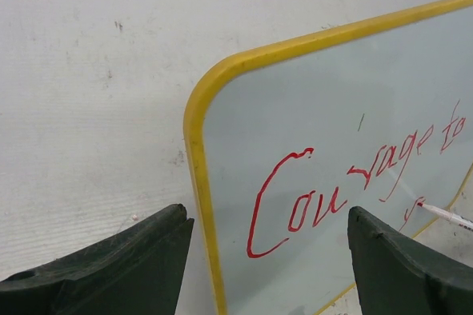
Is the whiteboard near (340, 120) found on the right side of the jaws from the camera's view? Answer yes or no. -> Yes.
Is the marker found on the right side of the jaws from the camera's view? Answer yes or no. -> Yes.
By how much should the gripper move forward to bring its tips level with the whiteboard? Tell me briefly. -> Estimated 5.9 cm.
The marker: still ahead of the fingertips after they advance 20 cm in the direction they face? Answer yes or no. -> No.
